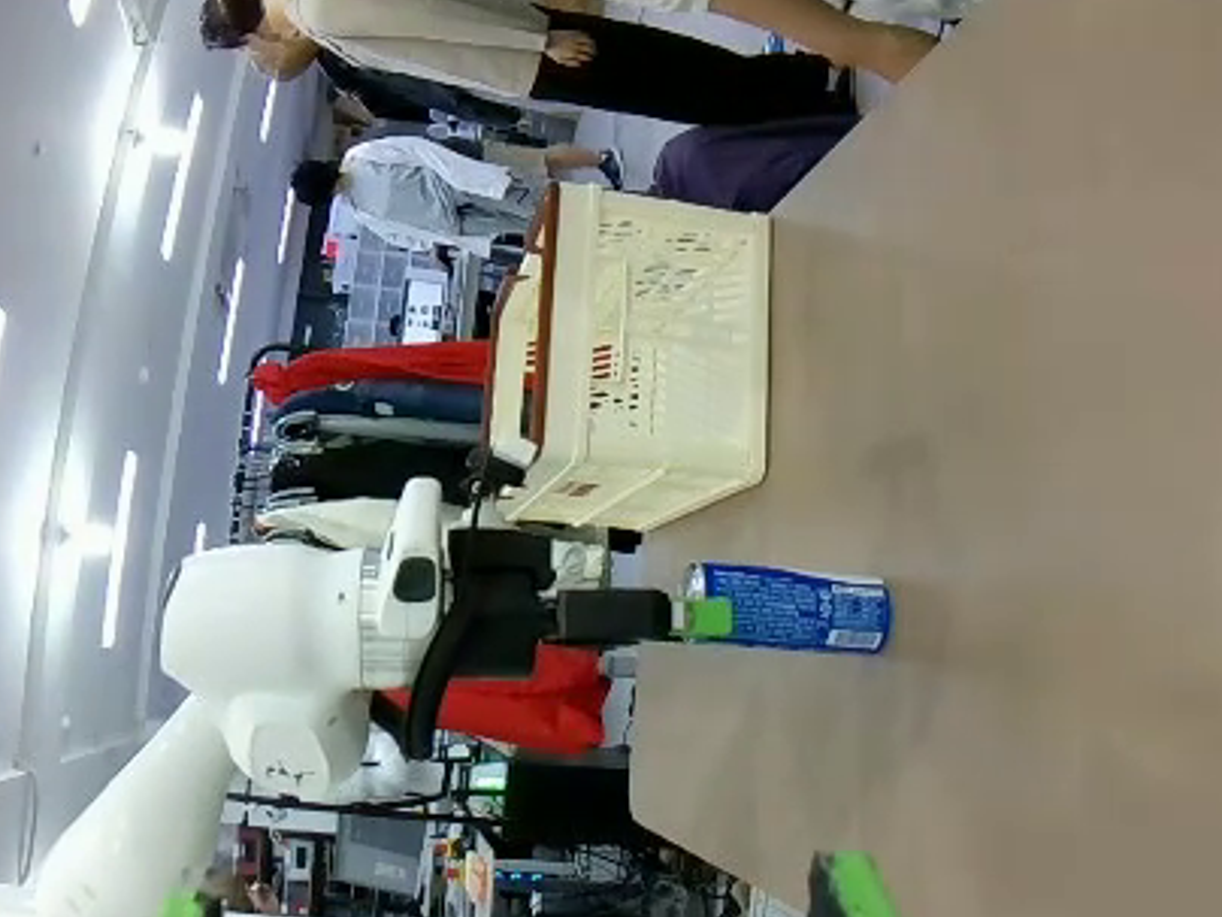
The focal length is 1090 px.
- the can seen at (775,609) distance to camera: 66.7 cm.
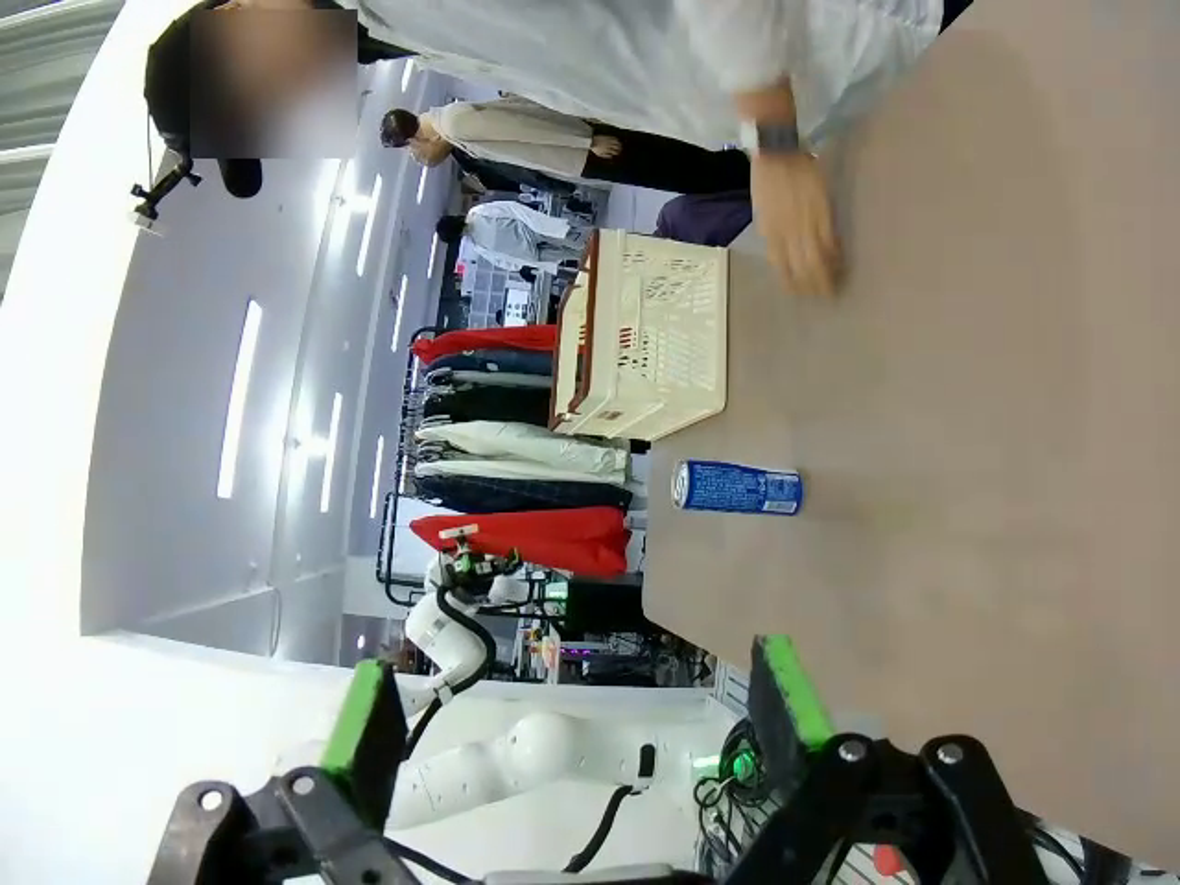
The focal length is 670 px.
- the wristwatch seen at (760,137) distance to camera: 62.5 cm.
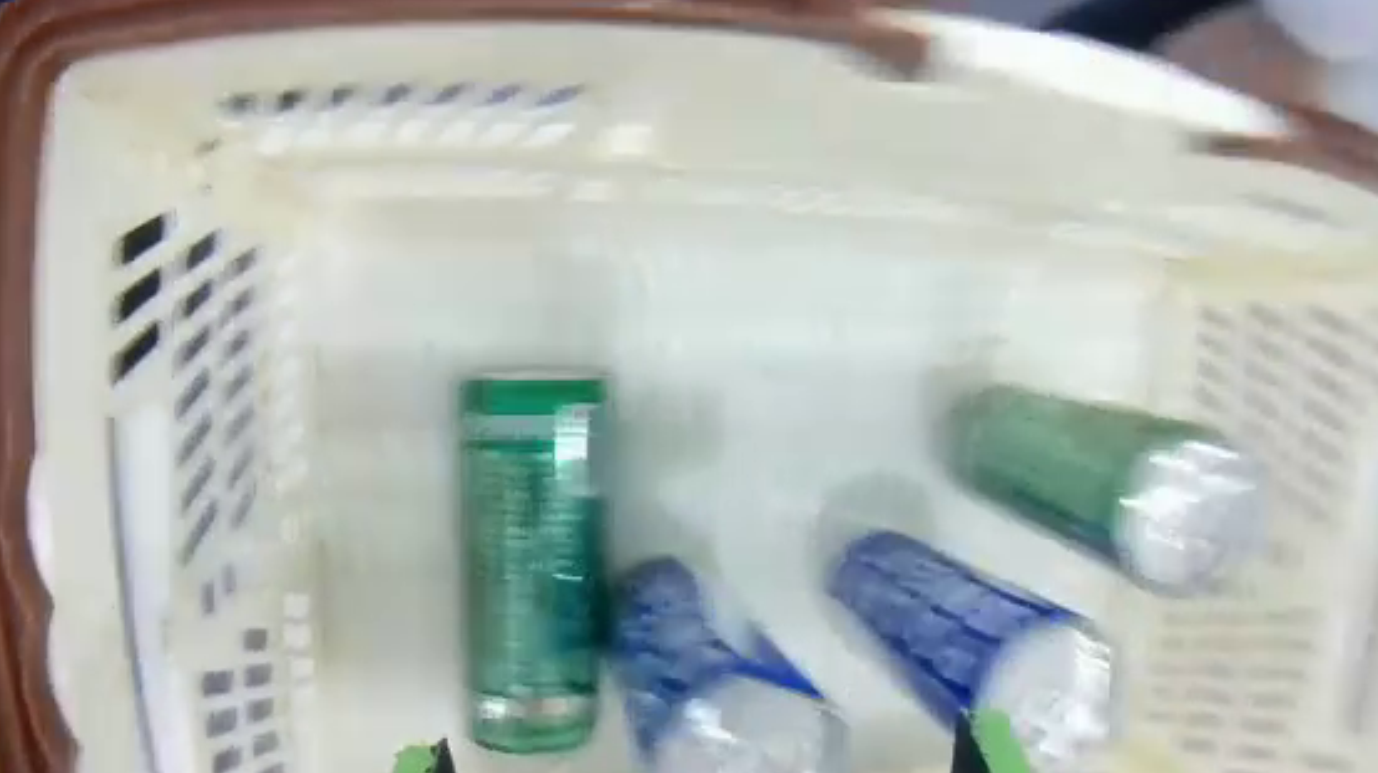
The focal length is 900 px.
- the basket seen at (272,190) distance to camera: 25.5 cm.
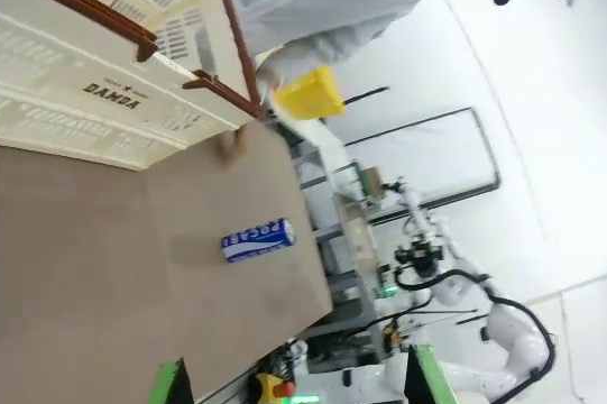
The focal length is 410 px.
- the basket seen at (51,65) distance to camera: 26.4 cm.
